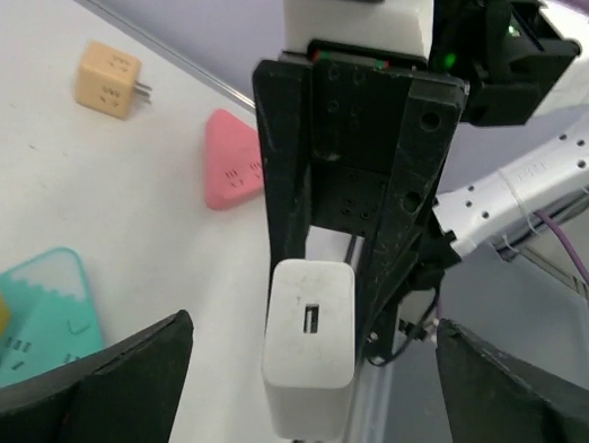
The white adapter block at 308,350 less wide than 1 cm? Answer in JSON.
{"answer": false}
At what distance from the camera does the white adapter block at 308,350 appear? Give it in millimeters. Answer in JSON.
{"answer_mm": 153}
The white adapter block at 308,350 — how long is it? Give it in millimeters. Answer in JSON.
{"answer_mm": 71}
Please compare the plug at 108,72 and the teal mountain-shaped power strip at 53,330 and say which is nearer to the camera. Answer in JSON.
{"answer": "teal mountain-shaped power strip"}
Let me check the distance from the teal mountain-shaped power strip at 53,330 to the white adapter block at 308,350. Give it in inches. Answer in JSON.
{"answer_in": 11}
